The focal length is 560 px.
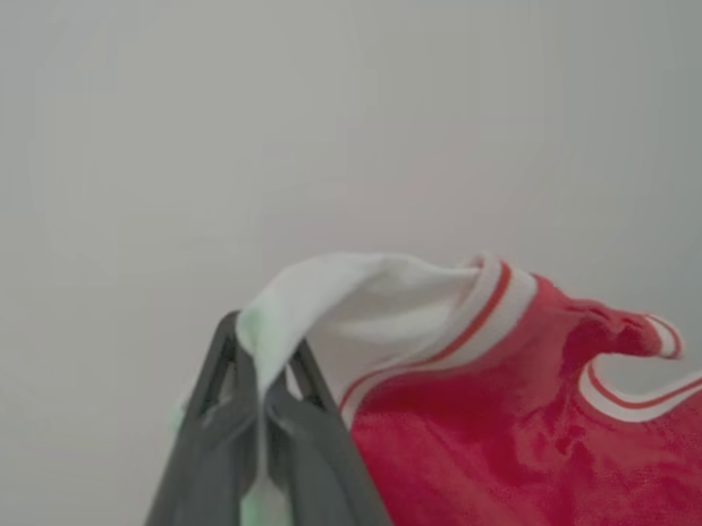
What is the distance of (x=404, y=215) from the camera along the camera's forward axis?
27.5 cm

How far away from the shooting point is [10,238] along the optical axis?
0.234m

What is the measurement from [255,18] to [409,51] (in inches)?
2.80

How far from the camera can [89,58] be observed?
234mm

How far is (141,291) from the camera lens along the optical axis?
9.95 inches

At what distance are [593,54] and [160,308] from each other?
9.76 inches

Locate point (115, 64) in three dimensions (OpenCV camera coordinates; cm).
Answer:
(-10.4, -8.9, 23.3)

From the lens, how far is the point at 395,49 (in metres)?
0.254

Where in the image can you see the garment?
[626, 485]

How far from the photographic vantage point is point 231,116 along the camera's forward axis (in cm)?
23.8

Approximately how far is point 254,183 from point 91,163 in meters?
0.073

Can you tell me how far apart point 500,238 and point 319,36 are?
5.38 inches

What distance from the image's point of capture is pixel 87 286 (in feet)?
0.809

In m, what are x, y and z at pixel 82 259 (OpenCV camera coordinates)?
(-0.122, -0.002, 0.240)

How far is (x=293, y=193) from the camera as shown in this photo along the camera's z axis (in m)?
0.255
